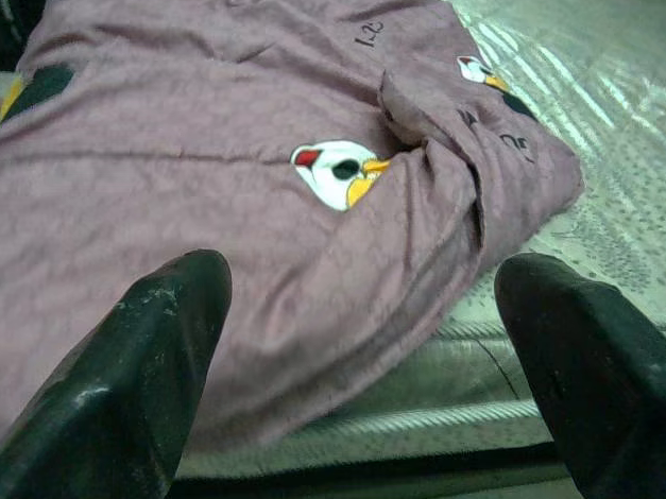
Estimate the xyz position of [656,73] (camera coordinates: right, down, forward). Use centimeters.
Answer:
(57.1, -31.0, 75.3)

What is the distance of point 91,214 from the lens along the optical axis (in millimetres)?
240

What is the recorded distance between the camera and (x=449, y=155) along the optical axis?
264 mm

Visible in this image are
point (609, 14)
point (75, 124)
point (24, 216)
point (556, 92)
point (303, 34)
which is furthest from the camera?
point (609, 14)

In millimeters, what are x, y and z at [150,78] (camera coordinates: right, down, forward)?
(-144, -135, 339)

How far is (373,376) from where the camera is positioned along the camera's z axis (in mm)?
224

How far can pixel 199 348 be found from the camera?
3.28 inches

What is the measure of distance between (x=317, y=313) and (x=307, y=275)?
2.0 centimetres

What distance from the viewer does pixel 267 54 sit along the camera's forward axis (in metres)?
0.40

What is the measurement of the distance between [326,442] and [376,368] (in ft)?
0.34

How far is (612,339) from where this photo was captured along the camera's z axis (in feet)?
0.20

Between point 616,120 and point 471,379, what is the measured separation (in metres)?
0.48

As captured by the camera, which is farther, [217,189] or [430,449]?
[430,449]

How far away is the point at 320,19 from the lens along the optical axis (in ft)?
1.62

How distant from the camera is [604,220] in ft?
1.34

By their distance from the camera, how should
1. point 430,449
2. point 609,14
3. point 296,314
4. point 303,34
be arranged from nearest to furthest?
point 296,314 < point 430,449 < point 303,34 < point 609,14

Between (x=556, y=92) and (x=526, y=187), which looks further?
(x=556, y=92)

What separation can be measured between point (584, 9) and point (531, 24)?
0.30m

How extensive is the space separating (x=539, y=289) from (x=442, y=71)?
0.46m

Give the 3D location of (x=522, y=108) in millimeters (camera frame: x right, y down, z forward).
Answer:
(212, -158, 479)

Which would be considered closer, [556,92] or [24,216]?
[24,216]

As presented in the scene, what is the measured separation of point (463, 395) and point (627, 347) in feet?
0.83

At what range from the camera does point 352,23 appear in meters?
0.51
